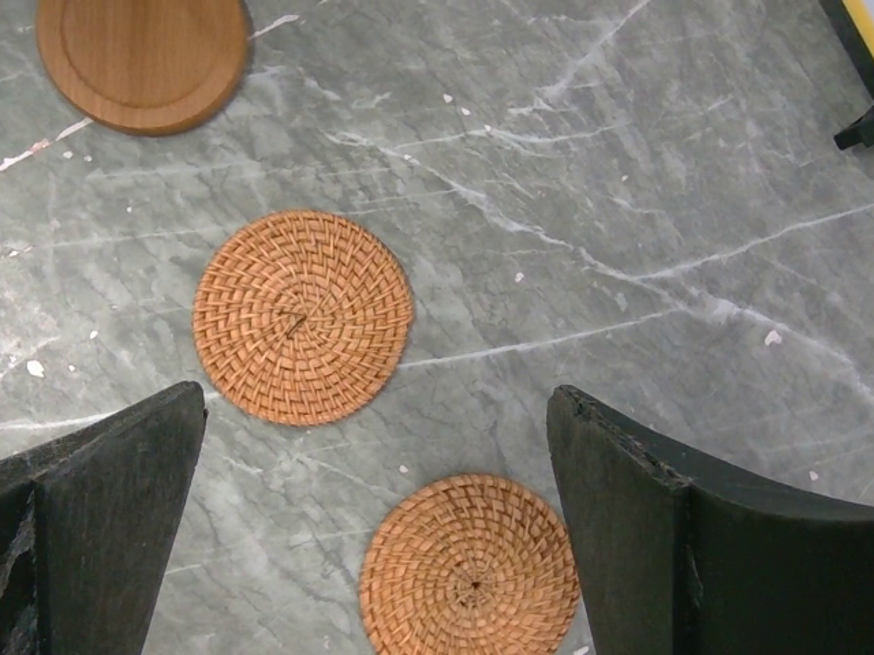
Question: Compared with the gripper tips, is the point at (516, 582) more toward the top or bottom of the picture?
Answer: Bottom.

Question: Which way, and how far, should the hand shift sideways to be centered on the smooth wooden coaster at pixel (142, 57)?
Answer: 4.3 inches to the left.

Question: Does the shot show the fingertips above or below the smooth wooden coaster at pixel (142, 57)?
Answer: Below.

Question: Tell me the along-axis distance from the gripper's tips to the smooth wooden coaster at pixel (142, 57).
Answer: ~7.0 inches.

